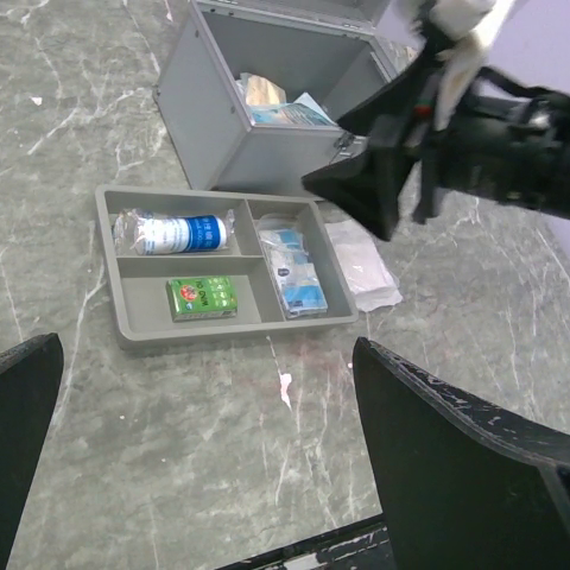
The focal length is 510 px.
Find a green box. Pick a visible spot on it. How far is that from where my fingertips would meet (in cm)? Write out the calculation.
Where the fingertips would meet: at (205, 348), depth ≈ 14.9 cm
Green box: at (201, 296), depth ≈ 44.0 cm
Forward = object depth − fingertip depth = 44.0 − 14.9 = 29.1 cm
Right of the fingertips ≈ -1.6 cm
Down from the fingertips ≈ -1.1 cm
Straight-line distance = √(forward² + right² + down²) = √(29.1² + (-1.6)² + (-1.1)²) = 29.2 cm
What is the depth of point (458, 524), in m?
0.082
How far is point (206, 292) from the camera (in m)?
0.443
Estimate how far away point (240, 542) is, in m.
0.377
